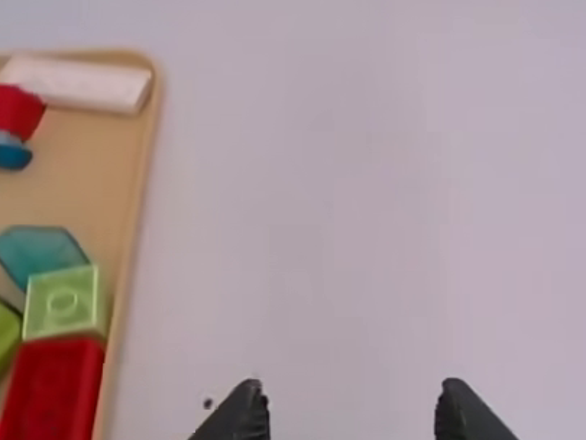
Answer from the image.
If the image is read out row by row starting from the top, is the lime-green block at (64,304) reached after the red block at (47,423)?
no
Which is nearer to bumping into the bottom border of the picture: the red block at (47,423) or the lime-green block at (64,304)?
the red block
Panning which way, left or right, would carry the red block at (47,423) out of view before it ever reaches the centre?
right
